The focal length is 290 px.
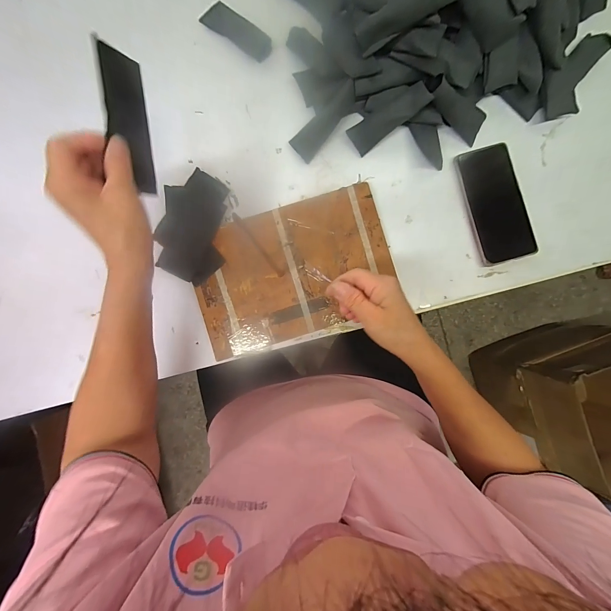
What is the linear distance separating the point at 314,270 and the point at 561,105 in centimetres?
40.9

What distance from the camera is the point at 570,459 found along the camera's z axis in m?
0.815

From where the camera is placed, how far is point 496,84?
37.7 cm

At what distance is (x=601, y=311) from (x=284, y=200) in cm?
151.9

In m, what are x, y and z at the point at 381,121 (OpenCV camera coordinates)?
(0.102, -0.247, 0.385)

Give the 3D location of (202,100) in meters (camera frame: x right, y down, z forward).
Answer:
(-0.148, -0.294, 0.411)

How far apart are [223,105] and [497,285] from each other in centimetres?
47.4

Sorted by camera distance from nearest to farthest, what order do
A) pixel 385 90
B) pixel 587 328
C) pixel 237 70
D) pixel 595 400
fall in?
pixel 385 90
pixel 237 70
pixel 587 328
pixel 595 400

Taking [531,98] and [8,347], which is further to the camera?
[8,347]

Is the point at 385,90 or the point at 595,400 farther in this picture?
the point at 595,400

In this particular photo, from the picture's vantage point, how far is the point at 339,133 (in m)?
0.400

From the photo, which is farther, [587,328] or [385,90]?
[587,328]

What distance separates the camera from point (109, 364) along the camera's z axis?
273 mm

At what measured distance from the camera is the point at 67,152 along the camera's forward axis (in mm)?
232

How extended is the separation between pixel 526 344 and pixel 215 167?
1.207 m

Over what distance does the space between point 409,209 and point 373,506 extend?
0.364 meters

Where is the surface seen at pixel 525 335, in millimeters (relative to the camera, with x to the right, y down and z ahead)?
(879, 121, 1145)

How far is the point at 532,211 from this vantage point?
1.333ft

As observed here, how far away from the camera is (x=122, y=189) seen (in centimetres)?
24.9

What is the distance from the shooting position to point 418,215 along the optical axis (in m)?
0.412

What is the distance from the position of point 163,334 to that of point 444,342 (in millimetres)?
1124

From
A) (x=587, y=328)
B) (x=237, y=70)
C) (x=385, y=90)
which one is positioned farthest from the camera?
(x=587, y=328)

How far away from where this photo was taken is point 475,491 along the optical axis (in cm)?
22.5
